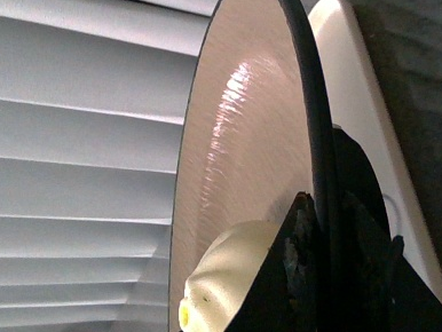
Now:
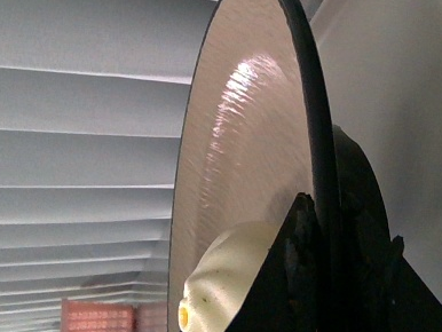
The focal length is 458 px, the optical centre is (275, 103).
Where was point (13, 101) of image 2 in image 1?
[34, 133]
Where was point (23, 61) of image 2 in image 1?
[54, 98]
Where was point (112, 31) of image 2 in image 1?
[125, 78]
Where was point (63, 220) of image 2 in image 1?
[52, 254]
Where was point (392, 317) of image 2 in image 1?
on the gripper
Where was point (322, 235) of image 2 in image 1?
on the gripper
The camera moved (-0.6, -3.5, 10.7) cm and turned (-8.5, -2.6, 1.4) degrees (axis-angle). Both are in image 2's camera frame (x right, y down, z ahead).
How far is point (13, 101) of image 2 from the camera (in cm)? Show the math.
In image 1: (34, 133)
Lens distortion: small
With the camera's turn undone = (34, 133) rotated by (8.5, 2.6, -1.4) degrees = (60, 71)
Parallax in x = 60 − 13 = 47 px
Pixels from centre = 60 − 275 = -215 px
Depth = (focal length × move right − pixels from centre × move ahead) ÷ parallax = (458 × (-0.6) − (-215) × 10.7) ÷ 47 = (-274.8 − (-2300.5)) ÷ 47 = 2025.7 ÷ 47 = 43.1 cm
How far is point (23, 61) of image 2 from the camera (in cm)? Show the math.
In image 1: (54, 98)
Lens distortion: small
With the camera's turn undone = (54, 98) rotated by (8.5, 2.6, -1.4) degrees = (76, 35)
Parallax in x = 76 − 23 = 53 px
Pixels from centre = 76 − 275 = -199 px
Depth = (focal length × move right − pixels from centre × move ahead) ÷ parallax = (458 × (-0.6) − (-199) × 10.7) ÷ 53 = (-274.8 − (-2129.3)) ÷ 53 = 1854.5 ÷ 53 = 35.0 cm
